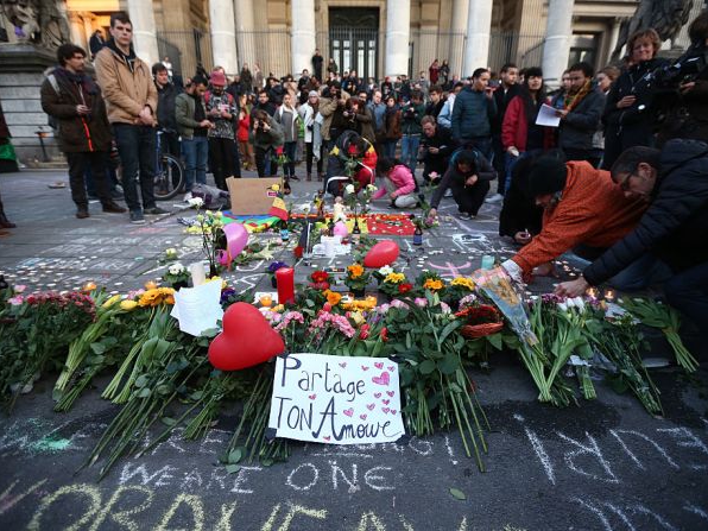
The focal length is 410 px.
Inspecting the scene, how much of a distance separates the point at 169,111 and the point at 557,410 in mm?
7885

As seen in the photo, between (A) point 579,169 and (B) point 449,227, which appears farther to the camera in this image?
(B) point 449,227

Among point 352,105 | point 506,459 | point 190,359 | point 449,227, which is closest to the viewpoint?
point 506,459

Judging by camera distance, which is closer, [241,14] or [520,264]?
[520,264]

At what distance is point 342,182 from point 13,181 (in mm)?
8457

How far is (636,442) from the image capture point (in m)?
1.82

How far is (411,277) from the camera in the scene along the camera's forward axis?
368cm

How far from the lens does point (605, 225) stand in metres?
3.19

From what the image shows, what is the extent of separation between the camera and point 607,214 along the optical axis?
3.11 meters

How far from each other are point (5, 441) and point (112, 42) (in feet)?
16.4

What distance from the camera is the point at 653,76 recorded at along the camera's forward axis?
3.88 meters

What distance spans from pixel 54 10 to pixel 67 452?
50.6 ft

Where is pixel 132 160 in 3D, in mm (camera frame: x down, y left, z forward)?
(-1370, 2904, 5336)

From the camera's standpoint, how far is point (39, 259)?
4.09 metres

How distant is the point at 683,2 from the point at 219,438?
39.5ft

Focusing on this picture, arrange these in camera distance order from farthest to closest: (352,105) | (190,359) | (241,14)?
(241,14), (352,105), (190,359)

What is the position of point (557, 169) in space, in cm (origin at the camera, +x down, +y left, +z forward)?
(-75, -159, 316)

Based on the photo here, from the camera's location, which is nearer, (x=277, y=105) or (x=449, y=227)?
(x=449, y=227)

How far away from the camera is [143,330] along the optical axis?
2.26 metres

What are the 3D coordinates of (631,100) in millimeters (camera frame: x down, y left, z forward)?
(-1680, -2823, 4137)

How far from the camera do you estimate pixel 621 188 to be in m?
2.66

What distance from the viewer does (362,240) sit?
175 inches

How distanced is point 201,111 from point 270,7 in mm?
17436
